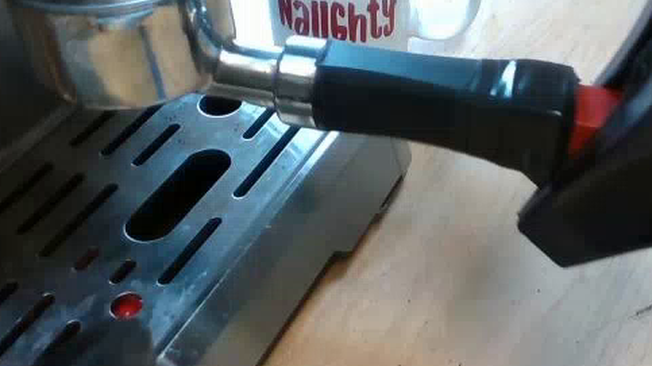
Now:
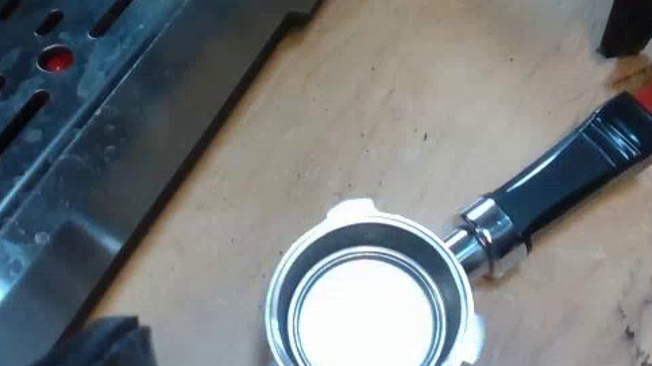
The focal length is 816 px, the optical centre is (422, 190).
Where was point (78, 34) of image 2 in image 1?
[148, 282]
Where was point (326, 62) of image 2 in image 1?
[365, 295]
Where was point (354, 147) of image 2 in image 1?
out of view
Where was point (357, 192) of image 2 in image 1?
out of view
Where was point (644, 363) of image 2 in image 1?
out of view
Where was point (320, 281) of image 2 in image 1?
out of view
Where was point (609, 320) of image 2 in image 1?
out of view
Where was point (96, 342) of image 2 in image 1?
on the gripper
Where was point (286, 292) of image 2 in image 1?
out of view
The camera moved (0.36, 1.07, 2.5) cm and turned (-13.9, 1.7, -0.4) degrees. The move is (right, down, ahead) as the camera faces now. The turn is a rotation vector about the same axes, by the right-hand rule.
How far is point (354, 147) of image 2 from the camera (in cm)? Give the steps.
Same point in image 1: out of view, so can't triangulate
Estimated depth ≈ 31.4 cm
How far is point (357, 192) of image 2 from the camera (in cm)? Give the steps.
Same point in image 1: out of view, so can't triangulate
Estimated depth ≈ 30.2 cm
